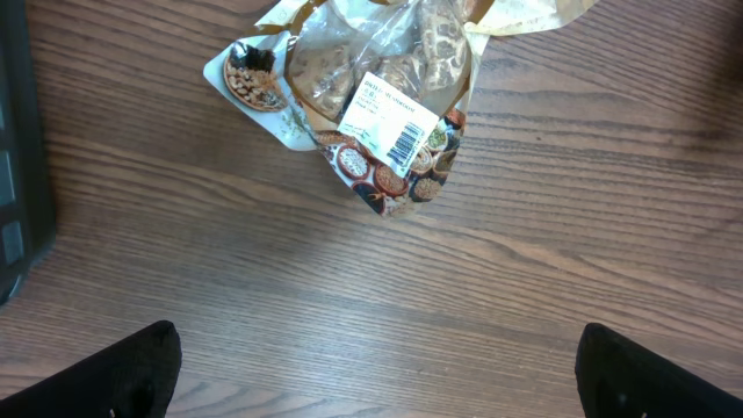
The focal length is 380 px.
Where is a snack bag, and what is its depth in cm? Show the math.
Position in the image: (350, 73)
Opposite edges: (259, 22), (465, 121)
Size in the image = sqrt((465 - 259)^2 + (121 - 22)^2) = 229 px
Real size: about 13.0 cm
Distance = focal length * real size / size in the image = 380 * 13.0 / 229 = 21.6 cm
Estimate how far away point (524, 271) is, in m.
0.295
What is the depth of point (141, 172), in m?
0.243
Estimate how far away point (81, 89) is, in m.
0.227
